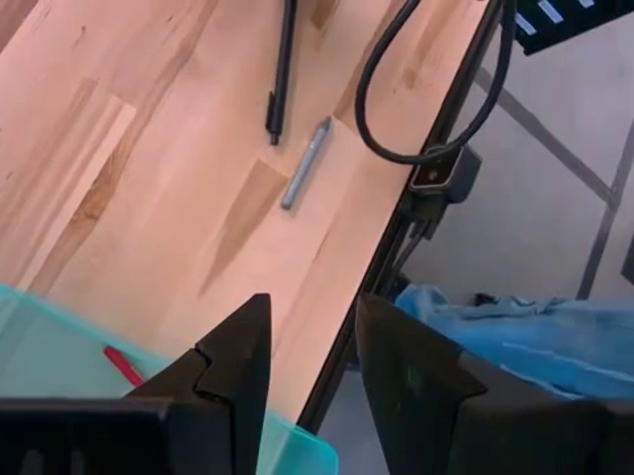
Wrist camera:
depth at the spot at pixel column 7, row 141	26.3 cm
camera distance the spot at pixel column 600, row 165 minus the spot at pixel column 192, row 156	170.7 cm
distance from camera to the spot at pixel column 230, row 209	33.2 cm
